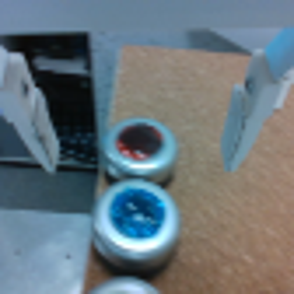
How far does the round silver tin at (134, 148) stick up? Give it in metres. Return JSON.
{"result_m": 0.040}
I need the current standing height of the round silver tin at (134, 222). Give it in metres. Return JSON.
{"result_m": 0.044}
